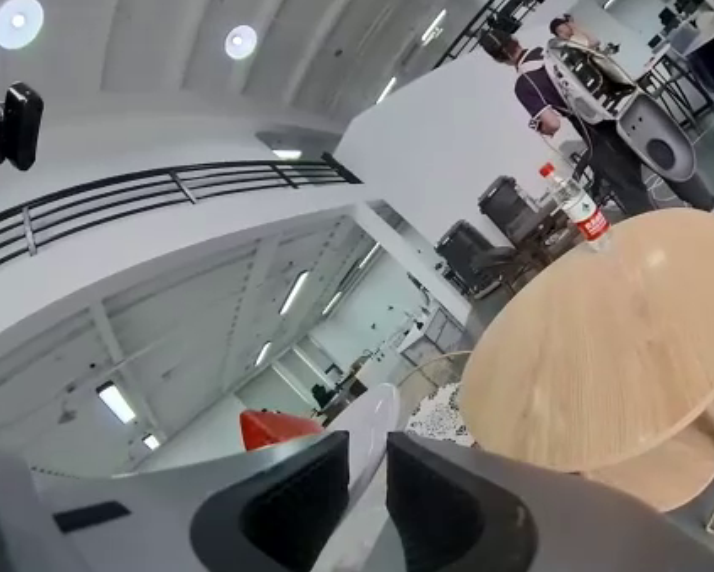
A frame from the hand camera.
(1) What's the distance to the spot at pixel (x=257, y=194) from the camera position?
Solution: Around 2.66 m.
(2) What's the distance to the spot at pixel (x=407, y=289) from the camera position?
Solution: Around 5.37 m.
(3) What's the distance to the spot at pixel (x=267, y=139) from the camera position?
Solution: Around 4.37 m.
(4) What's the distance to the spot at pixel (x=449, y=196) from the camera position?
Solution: Around 3.56 m.
